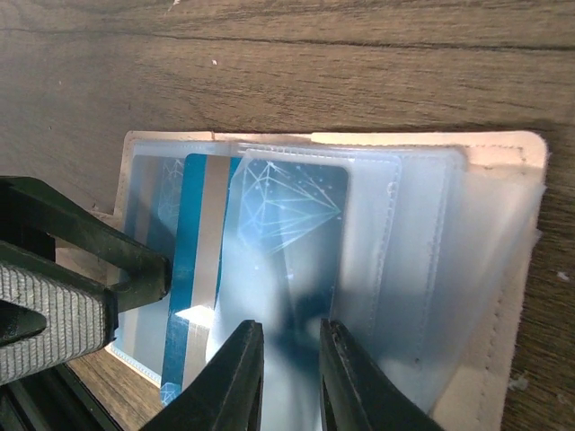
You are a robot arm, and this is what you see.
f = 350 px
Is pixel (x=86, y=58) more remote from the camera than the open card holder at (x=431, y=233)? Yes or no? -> Yes.
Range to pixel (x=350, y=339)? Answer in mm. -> 79 mm.
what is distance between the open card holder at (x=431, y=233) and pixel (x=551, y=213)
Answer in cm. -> 2.5 cm.
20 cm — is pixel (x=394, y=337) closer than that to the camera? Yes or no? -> Yes.
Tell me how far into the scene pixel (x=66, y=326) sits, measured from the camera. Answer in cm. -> 9.1 cm.
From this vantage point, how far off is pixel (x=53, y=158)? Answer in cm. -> 21.5 cm.
